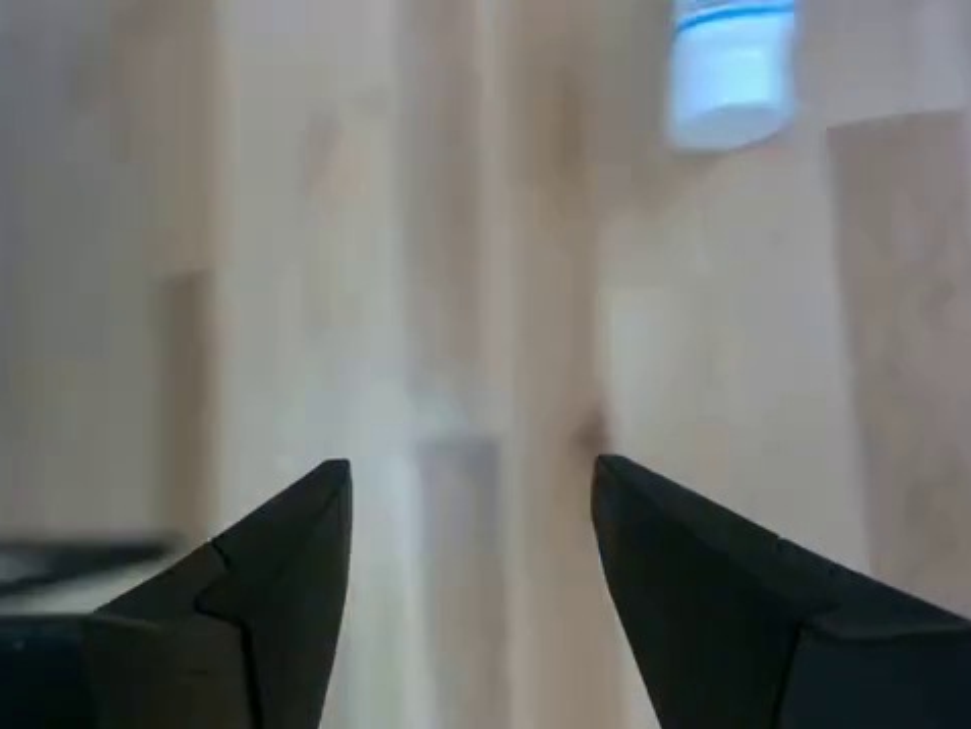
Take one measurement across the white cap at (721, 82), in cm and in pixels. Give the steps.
Real size ≈ 4.0 cm
Edges: (673, 84), (793, 81)
Size in the image = √((793 - 673)² + (84 - 81)²) = 120 px
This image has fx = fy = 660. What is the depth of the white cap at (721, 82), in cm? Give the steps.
Distance from the camera = focal length · real size / size in the image = 660 · 4.0 / 120 = 22.0 cm
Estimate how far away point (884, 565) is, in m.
0.23
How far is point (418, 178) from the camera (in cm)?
29.2
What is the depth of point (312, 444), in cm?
29.1
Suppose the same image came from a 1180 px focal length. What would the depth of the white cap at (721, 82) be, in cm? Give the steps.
Distance from the camera = focal length · real size / size in the image = 1180 · 4.0 / 120 = 39.3 cm
